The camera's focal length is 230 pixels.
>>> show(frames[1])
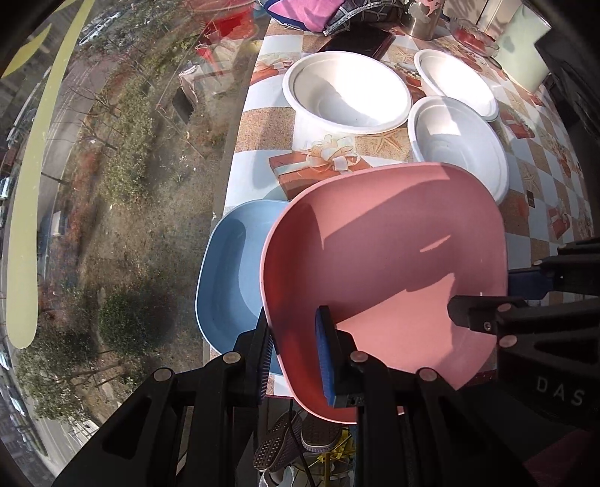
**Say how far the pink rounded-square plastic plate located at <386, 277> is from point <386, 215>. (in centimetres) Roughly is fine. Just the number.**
3

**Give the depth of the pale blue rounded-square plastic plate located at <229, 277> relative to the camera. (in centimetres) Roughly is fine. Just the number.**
19

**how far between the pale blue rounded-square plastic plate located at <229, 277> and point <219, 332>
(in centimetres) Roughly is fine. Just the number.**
5

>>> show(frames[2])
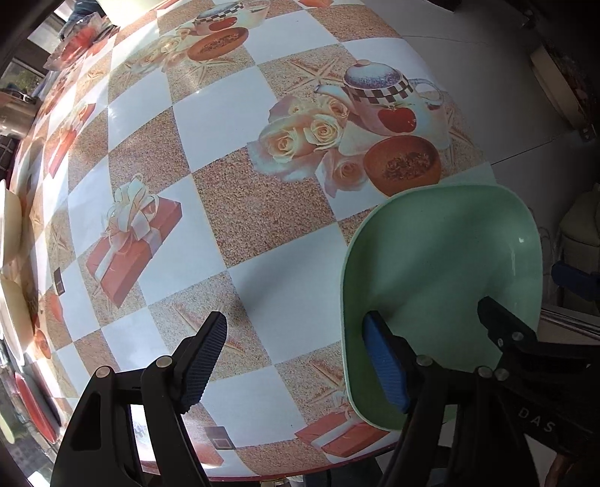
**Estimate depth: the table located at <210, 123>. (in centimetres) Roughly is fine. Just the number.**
12

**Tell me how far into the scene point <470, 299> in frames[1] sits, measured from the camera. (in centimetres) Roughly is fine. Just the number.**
10

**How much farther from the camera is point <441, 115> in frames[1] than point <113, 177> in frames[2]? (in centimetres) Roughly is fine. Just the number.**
6

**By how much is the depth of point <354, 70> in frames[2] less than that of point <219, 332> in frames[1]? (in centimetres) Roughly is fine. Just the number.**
6

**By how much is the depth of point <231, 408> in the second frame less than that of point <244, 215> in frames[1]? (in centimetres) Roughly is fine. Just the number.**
6

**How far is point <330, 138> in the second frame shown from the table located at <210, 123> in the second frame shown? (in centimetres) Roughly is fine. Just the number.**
7

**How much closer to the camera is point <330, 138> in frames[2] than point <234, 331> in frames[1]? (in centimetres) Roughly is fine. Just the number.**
7

